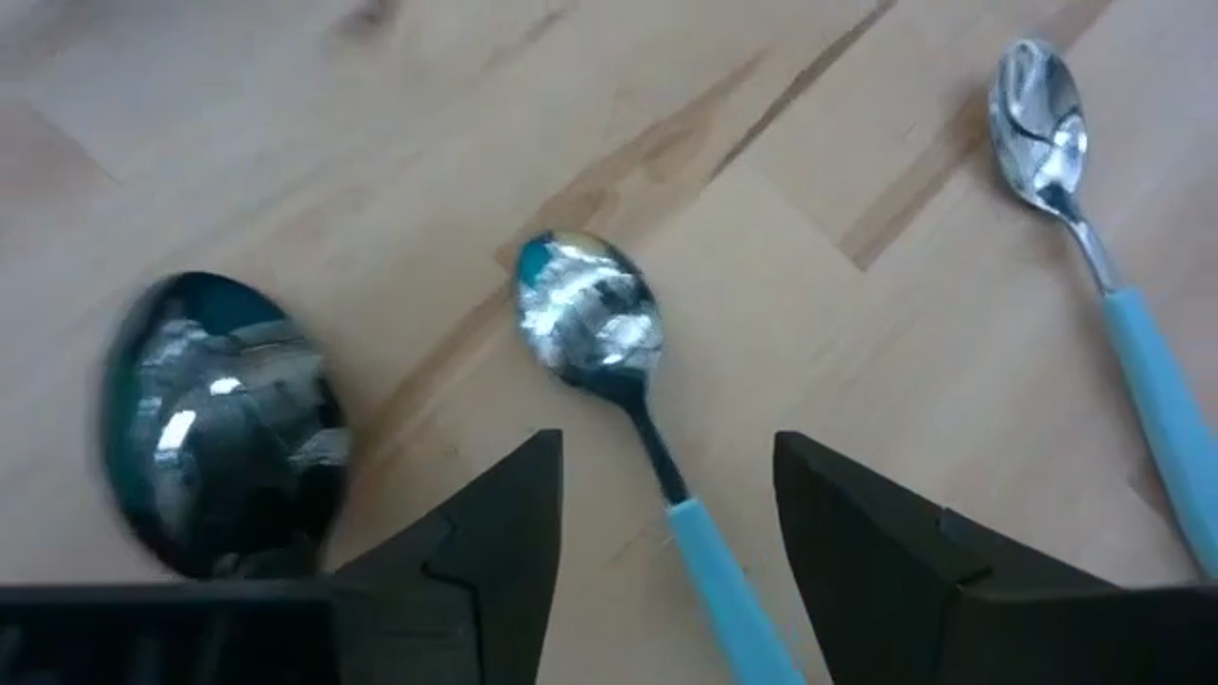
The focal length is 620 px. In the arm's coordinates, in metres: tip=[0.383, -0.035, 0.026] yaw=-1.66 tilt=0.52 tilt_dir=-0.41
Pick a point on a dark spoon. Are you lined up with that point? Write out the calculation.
Dark spoon: pixel (225, 419)
Spot straight below the gripper: (640, 451)
Error right in the picture ≈ -0.082 m
Error up in the picture ≈ 0.007 m
Picture right, in the arm's axes = (cos(yaw), sin(yaw)) = (cos(-1.66), sin(-1.66)) = (-0.089, -0.996)
Picture up, in the arm's axes = (-sin(yaw), cos(yaw)) = (0.996, -0.089)
Move = error right * picture right + error up * picture up = -0.082 * (-0.089, -0.996) + 0.007 * (0.996, -0.089) = (0.014, 0.081) m
Target = tip + move = (0.383, -0.035) + (0.014, 0.081) = (0.397, 0.046) m
Distance to move = sqrt(0.014^2 + 0.081^2) = 0.082 m
Lined up (within 0.02 m)? 0.082 >= 0.02, so no
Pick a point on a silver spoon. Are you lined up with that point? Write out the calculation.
Silver spoon: pixel (594, 332)
Spot straight below the gripper: (640, 451)
Error right in the picture ≈ -0.010 m
Error up in the picture ≈ 0.026 m
Picture right, in the arm's axes = (cos(yaw), sin(yaw)) = (cos(-1.66), sin(-1.66)) = (-0.089, -0.996)
Picture up, in the arm's axes = (-sin(yaw), cos(yaw)) = (0.996, -0.089)
Move = error right * picture right + error up * picture up = -0.010 * (-0.089, -0.996) + 0.026 * (0.996, -0.089) = (0.027, 0.008) m
Target = tip + move = (0.383, -0.035) + (0.027, 0.008) = (0.410, -0.027) m
Distance to move = sqrt(0.027^2 + 0.008^2) = 0.028 m
Lined up (within 0.02 m)? 0.028 >= 0.02, so no
